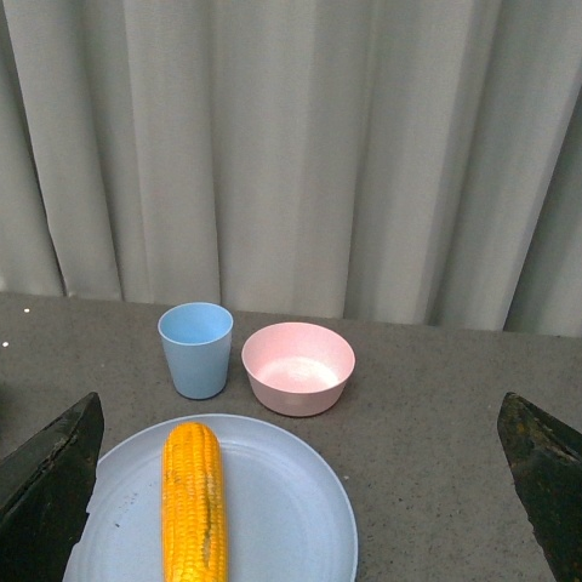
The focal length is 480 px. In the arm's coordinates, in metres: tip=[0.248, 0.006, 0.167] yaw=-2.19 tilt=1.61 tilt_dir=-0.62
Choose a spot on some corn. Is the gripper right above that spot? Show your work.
Corn: at (193, 500)
Going straight down, the gripper lands: below the image
Error right in the image ≈ -0.056 m
Error up in the image ≈ 0.163 m
Image right, in the arm's axes = (cos(yaw), sin(yaw)) = (cos(-2.19), sin(-2.19)) = (-0.580, -0.814)
Image up, in the arm's axes = (-sin(yaw), cos(yaw)) = (0.814, -0.580)
Move = error right * image right + error up * image up = -0.056 * (-0.580, -0.814) + 0.163 * (0.814, -0.580) = (0.165, -0.049) m
Target = tip + move = (0.248, 0.006) + (0.165, -0.049) = (0.413, -0.043) m
Distance to move = sqrt(0.165^2 + (-0.049)^2) = 0.172 m
Lined up (within 0.02 m)? 0.172 >= 0.02, so no
